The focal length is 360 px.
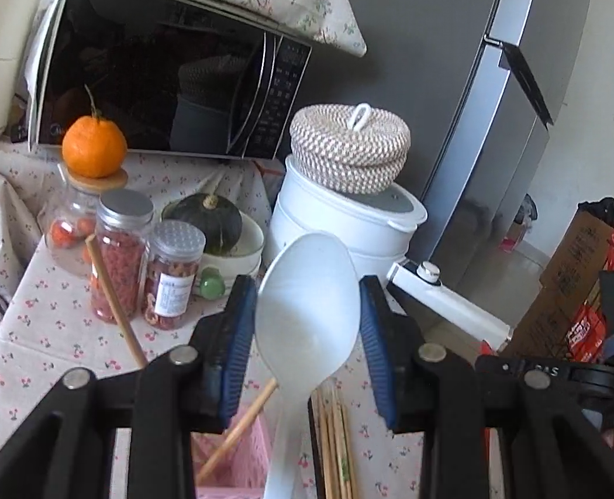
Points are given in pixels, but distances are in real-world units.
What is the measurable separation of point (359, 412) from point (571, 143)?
9.006ft

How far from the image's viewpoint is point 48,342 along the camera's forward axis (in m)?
0.296

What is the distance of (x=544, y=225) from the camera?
2353mm

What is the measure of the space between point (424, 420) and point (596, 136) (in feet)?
9.630

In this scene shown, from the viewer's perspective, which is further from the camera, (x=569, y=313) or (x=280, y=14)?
(x=569, y=313)

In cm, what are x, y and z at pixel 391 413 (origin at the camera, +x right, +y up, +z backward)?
(2.0, -3.9, -7.7)

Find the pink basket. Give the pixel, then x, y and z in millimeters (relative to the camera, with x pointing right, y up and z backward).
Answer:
(234, 478), at (-60, -200, -259)

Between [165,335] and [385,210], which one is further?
[385,210]

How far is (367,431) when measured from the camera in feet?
1.210

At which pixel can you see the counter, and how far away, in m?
(28, 296), 0.324 m

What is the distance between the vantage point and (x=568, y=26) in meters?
0.680

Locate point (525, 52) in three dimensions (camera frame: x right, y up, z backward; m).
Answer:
(0.428, 0.361, -0.520)

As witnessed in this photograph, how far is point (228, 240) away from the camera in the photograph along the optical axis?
46.8 centimetres

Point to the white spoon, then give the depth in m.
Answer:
(303, 326), 0.138 m

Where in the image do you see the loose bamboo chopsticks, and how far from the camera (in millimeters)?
[338,472], 303 millimeters

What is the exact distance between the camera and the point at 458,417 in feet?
0.212

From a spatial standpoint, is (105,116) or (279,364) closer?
(279,364)

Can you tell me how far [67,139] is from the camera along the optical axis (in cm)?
33.2

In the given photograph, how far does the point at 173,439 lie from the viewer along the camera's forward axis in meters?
0.059

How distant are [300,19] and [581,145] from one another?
2.595m

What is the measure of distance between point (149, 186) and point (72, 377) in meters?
0.572
